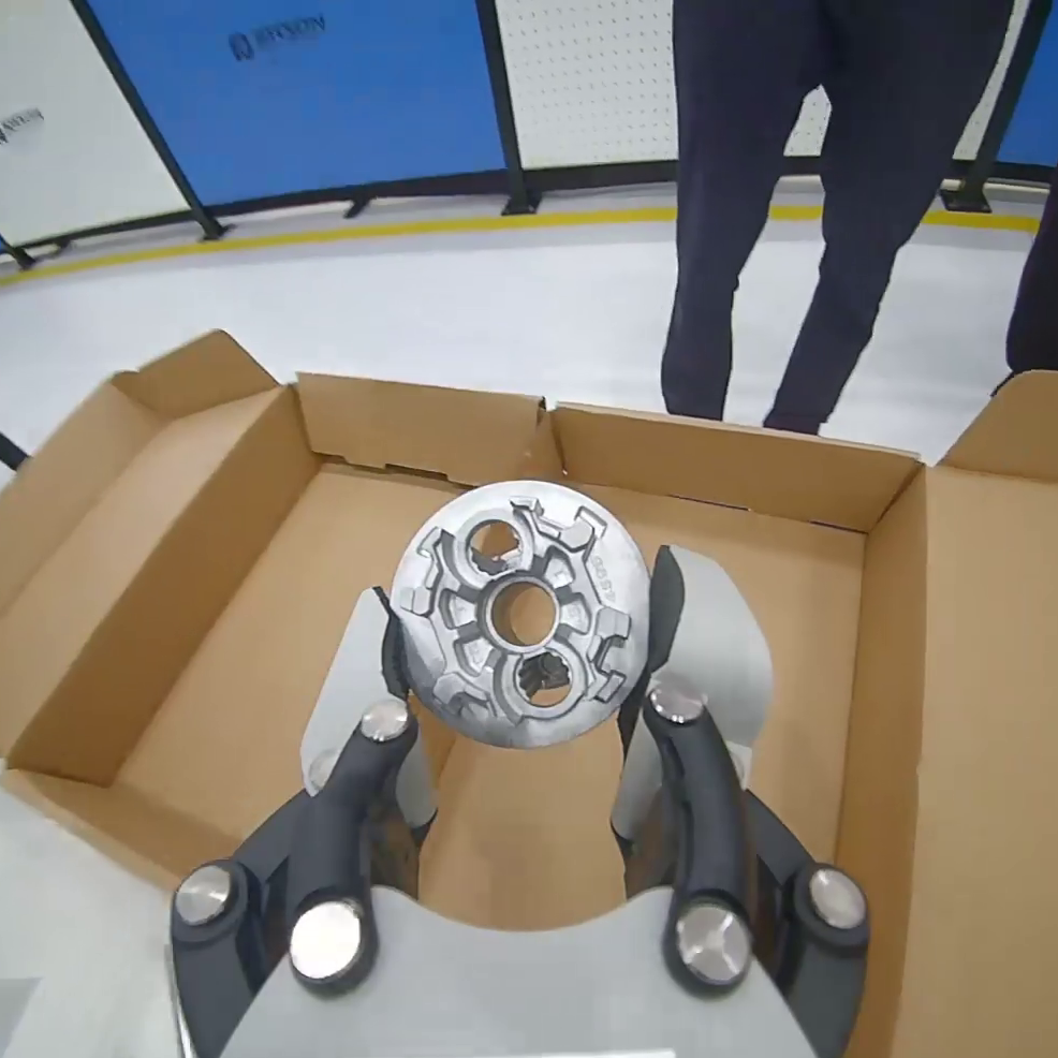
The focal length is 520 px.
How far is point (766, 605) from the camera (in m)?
0.309
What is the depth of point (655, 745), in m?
0.082
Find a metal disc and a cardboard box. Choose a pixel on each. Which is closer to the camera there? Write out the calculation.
Metal disc: pixel (613, 586), depth ≈ 10.9 cm
Cardboard box: pixel (998, 700), depth ≈ 21.0 cm
Depths: 10.9 < 21.0
Closer to the camera: metal disc
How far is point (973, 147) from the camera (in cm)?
127.7
